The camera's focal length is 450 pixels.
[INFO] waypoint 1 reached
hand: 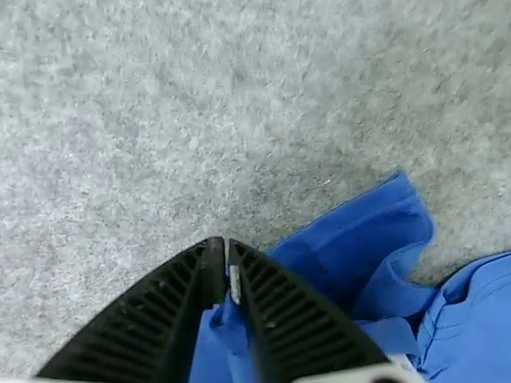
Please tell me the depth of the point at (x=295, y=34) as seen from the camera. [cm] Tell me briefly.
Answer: It's 19.6 centimetres away.
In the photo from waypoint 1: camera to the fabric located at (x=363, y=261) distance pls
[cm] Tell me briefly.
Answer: About 21.4 centimetres from the camera.
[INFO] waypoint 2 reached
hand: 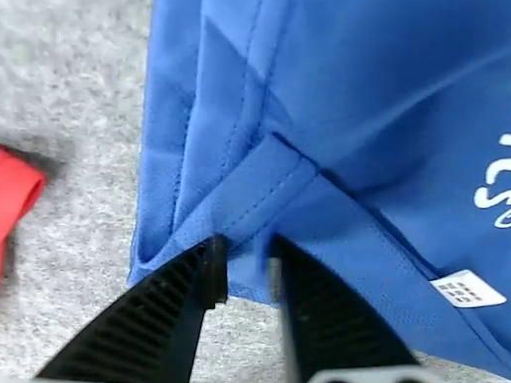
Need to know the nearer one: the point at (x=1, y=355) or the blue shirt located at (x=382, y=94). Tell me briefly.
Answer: The blue shirt located at (x=382, y=94) is closest.
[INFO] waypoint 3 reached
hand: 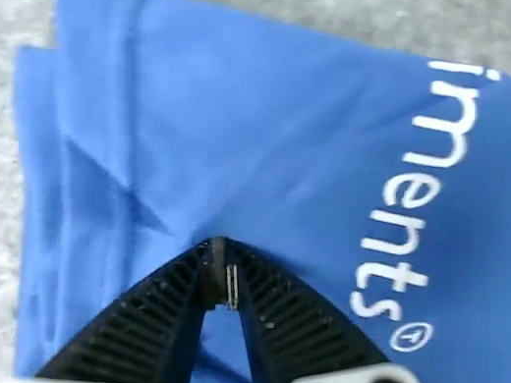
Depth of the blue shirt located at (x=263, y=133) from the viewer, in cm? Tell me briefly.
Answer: Approximately 12.3 centimetres.
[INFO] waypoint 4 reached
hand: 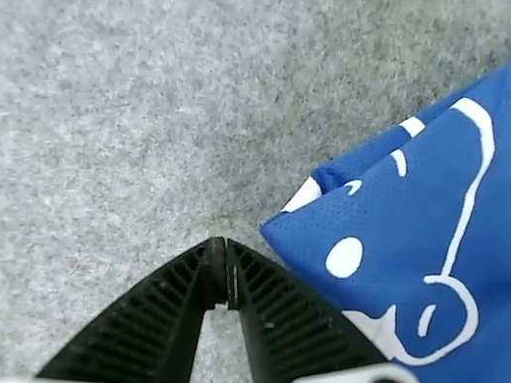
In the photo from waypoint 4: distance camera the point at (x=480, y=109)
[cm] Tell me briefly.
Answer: Close to 11.9 centimetres.
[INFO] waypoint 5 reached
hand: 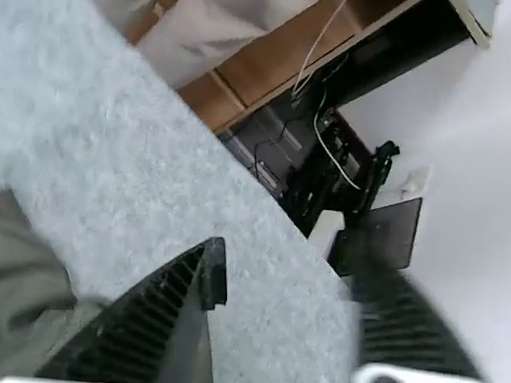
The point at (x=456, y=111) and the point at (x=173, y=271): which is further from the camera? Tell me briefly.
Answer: Probably the point at (x=456, y=111).
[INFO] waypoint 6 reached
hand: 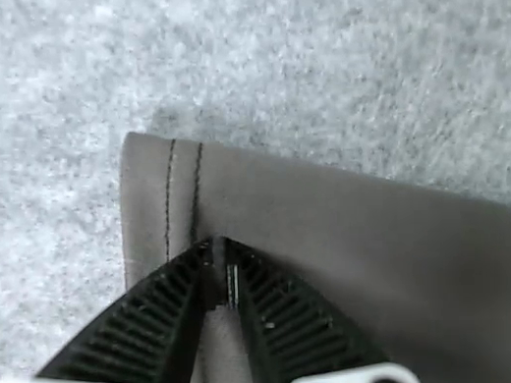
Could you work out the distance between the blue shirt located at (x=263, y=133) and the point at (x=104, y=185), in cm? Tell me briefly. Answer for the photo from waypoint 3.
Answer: Around 4.8 centimetres.
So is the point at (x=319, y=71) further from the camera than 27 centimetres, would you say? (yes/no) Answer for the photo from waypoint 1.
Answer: No
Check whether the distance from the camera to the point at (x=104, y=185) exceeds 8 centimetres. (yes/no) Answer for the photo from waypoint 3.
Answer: Yes
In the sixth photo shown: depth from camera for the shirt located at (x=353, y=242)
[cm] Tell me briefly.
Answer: Maybe 11.8 centimetres.
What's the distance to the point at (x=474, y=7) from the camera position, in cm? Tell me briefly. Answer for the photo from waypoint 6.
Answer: About 10.8 centimetres from the camera.
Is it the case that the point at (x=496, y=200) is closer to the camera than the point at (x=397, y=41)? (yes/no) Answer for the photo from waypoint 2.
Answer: No
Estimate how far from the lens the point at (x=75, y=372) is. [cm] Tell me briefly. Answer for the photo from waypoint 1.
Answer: 8.2 centimetres or so.
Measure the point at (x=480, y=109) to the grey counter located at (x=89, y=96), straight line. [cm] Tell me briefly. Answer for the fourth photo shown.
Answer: Roughly 11.2 centimetres.
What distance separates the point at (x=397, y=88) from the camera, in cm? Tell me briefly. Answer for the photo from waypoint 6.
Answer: I'd say 11.2 centimetres.
